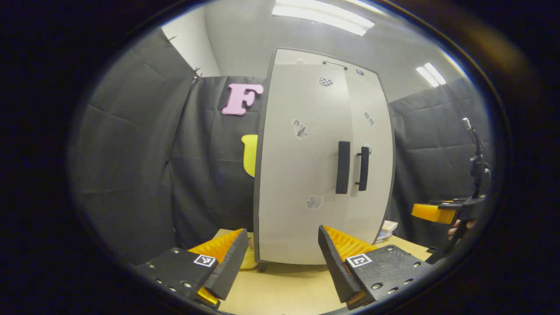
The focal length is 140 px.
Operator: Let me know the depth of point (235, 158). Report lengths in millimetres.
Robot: 935mm
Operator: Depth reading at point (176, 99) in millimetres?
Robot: 769mm
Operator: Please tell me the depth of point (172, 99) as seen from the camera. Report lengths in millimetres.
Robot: 715mm
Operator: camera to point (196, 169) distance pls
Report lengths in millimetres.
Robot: 854mm
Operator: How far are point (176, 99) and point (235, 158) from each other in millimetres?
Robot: 734mm
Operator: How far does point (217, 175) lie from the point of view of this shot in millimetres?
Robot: 897mm
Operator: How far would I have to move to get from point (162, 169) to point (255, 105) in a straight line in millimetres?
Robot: 877mm
